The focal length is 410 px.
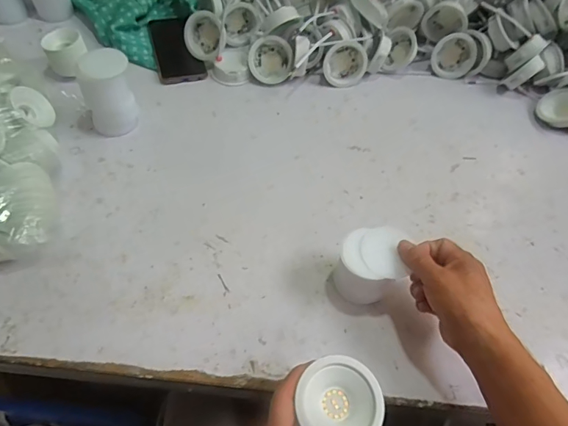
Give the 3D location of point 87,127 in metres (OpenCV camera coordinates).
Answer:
(-0.285, -0.124, 0.596)

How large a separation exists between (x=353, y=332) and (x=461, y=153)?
336mm

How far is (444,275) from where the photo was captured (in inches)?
14.84

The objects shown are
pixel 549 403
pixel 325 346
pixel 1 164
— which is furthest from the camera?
pixel 1 164

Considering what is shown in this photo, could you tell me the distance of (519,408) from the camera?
32.6 cm

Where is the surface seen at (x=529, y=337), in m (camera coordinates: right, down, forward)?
(0.268, 0.136, 0.450)

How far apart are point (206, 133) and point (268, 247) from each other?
213mm

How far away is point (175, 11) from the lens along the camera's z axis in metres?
0.760

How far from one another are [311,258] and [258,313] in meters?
0.093

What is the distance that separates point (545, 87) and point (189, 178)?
24.80 inches

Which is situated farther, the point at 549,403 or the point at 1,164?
the point at 1,164

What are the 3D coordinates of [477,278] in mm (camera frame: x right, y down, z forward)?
(178, 60, 379)

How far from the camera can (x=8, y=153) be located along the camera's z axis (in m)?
0.490

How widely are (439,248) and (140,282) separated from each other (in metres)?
0.326

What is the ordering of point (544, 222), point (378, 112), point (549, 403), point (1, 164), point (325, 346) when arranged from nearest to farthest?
point (549, 403)
point (325, 346)
point (1, 164)
point (544, 222)
point (378, 112)

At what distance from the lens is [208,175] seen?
1.825ft

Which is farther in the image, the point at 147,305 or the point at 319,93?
the point at 319,93

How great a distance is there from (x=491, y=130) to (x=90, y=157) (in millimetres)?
600

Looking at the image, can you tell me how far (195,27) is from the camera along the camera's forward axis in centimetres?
67.8

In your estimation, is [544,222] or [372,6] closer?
[544,222]

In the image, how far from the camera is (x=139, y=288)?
460mm

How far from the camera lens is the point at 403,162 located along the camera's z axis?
0.593m

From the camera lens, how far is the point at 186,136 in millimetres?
598
